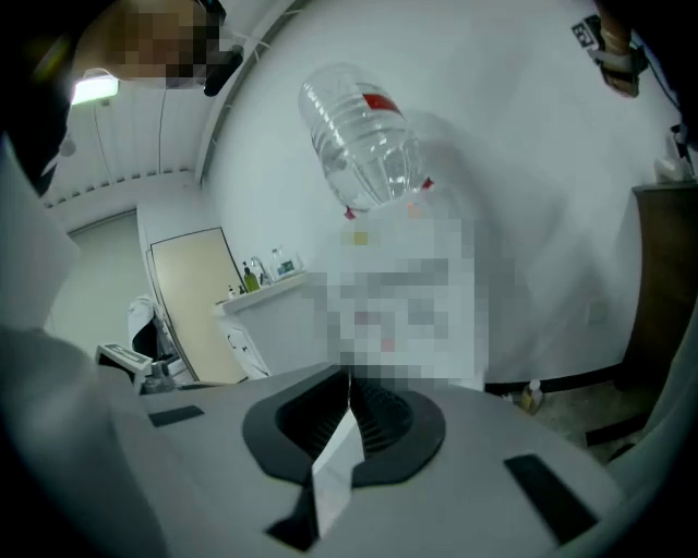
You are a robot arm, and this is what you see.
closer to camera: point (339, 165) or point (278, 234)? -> point (339, 165)
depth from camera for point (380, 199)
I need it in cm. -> 32 centimetres
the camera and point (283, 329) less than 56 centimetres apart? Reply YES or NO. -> NO
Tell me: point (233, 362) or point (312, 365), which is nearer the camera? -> point (312, 365)
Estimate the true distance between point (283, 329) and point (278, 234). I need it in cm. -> 62 centimetres
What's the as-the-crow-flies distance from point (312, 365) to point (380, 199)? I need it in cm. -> 85 centimetres
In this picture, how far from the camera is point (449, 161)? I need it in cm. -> 40 centimetres
